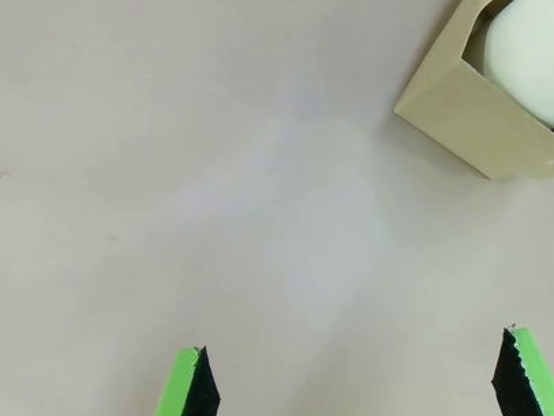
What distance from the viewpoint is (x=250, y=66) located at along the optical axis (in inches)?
11.52

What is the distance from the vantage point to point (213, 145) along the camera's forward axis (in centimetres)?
28.4

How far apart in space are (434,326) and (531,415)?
19.6cm

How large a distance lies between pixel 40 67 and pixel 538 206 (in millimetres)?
340

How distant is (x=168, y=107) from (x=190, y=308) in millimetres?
117

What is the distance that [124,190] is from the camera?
27.4 centimetres

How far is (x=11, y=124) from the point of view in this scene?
0.269 m

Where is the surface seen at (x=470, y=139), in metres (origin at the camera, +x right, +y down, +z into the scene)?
(0.110, -0.040, 0.268)

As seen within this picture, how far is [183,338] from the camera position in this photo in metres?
0.268

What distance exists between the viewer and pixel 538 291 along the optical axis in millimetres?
303

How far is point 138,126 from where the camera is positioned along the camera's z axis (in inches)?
10.99

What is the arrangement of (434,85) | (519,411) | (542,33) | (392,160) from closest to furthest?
(519,411) < (542,33) < (434,85) < (392,160)

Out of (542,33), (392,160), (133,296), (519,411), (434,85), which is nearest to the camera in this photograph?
(519,411)

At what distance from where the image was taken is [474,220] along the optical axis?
30.2 cm

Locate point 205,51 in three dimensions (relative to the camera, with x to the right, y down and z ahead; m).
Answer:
(-0.045, -0.095, 0.290)

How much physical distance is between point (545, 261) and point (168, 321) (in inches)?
9.86

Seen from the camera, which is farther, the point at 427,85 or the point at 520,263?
the point at 520,263

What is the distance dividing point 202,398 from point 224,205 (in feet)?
0.553

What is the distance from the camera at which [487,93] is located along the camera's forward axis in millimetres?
216

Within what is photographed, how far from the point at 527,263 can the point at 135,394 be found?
26.3cm

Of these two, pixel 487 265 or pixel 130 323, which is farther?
pixel 487 265

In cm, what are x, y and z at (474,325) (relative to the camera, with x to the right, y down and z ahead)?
(12.5, 7.5, 29.3)

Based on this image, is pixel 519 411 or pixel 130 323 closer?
pixel 519 411
